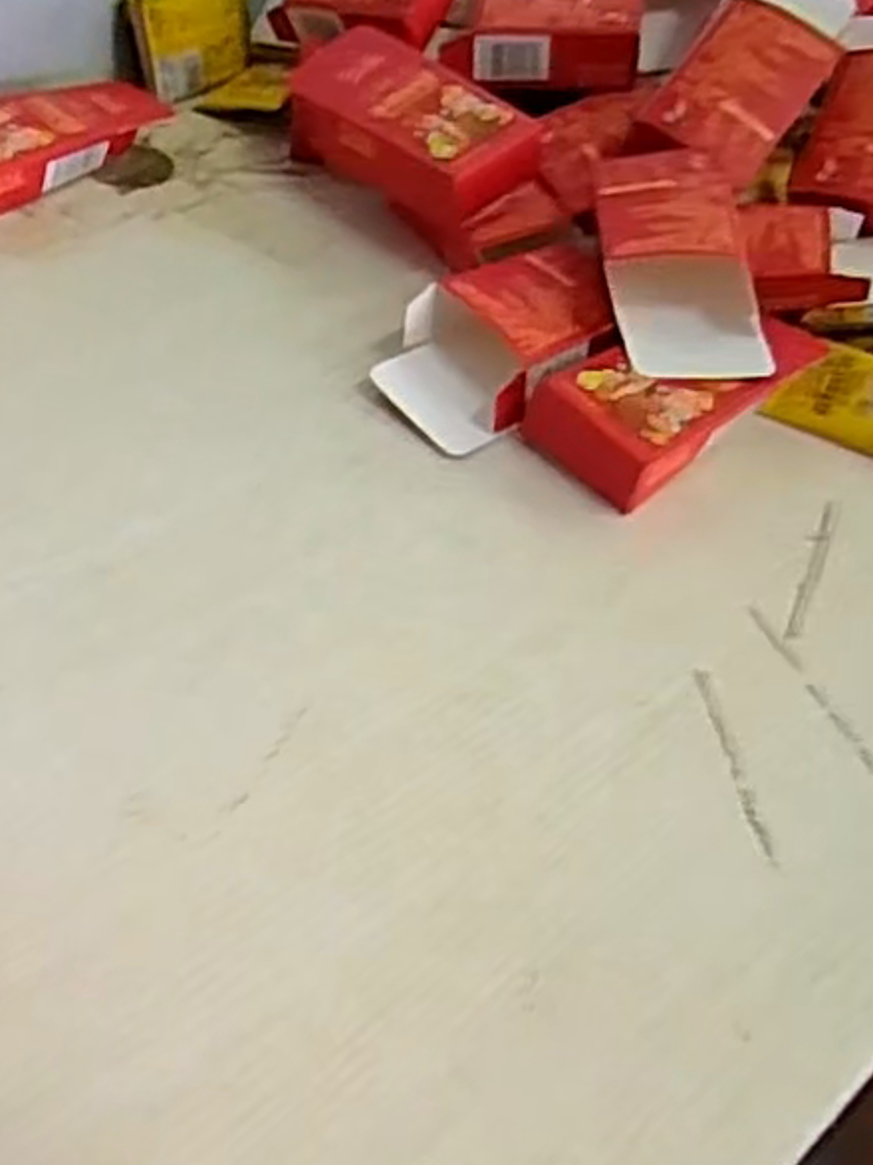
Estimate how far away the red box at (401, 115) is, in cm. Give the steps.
Endpoints: (296, 66), (511, 191)
Physical size: about 14.7 cm
Size in the image = sqrt((511 - 296)^2 + (191 - 66)^2) = 249 px
Focal length: about 1240 px
Distance = focal length * physical size / size in the image = 1240 * 14.7 / 249 = 73.2 cm
